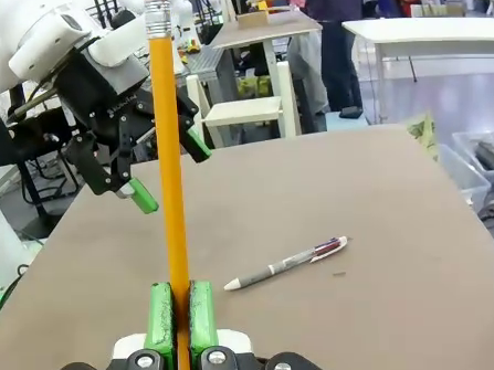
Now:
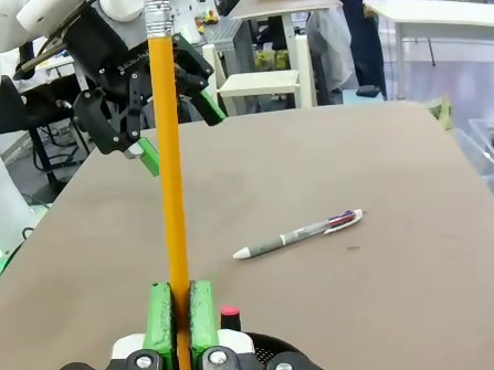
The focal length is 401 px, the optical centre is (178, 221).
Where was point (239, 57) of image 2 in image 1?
[222, 86]
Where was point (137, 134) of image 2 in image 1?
[128, 175]
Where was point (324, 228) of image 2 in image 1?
[310, 256]
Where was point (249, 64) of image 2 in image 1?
[232, 91]
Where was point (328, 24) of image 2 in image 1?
[309, 47]
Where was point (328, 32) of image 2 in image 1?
[309, 55]
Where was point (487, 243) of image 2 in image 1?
[470, 260]
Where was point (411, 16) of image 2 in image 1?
[391, 35]
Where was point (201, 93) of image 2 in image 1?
[188, 132]
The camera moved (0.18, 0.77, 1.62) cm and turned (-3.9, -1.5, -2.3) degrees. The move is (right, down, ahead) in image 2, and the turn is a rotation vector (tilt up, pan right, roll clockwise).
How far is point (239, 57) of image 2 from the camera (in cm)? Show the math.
Match in image 1: (222, 86)
Lens distortion: too large to triangulate
Estimated depth ≈ 204.4 cm
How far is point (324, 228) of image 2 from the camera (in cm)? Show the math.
Match in image 1: (310, 256)
Lens distortion: too large to triangulate
Estimated depth ≈ 38.0 cm
